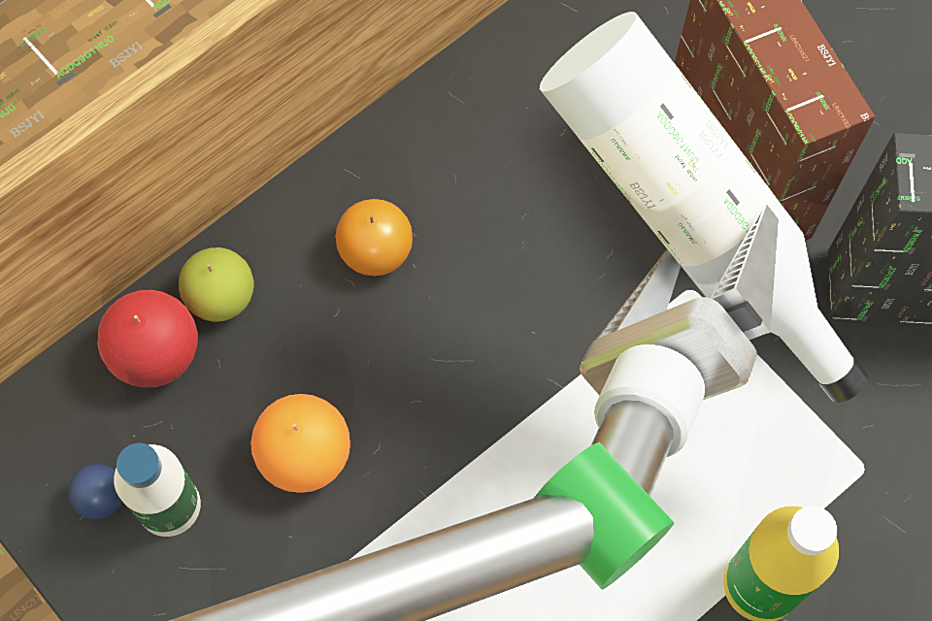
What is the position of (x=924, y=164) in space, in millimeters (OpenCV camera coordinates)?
(328, -105, 1019)

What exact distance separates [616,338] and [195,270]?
43.3cm

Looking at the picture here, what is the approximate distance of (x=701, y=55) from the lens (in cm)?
113.9

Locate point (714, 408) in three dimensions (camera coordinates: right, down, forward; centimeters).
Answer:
(20.2, 8.0, 116.0)

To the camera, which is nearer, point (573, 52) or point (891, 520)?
point (573, 52)

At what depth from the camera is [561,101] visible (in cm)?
88.3

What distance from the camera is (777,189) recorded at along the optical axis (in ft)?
3.61

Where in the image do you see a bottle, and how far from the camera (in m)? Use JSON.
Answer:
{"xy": [689, 180], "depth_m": 0.889}

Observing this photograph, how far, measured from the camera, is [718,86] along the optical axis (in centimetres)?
112.9

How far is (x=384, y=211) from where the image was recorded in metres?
1.17

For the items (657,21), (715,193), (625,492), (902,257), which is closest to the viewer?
(625,492)

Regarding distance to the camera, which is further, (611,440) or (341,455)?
(341,455)

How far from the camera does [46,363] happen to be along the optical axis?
1176 mm

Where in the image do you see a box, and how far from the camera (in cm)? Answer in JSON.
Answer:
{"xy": [777, 97], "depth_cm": 103.7}

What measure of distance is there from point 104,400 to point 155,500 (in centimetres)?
15.6

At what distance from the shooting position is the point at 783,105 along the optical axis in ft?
3.39

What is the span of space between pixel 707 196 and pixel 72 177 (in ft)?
1.49

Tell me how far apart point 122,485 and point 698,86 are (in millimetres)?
556

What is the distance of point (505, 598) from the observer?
1.10 m
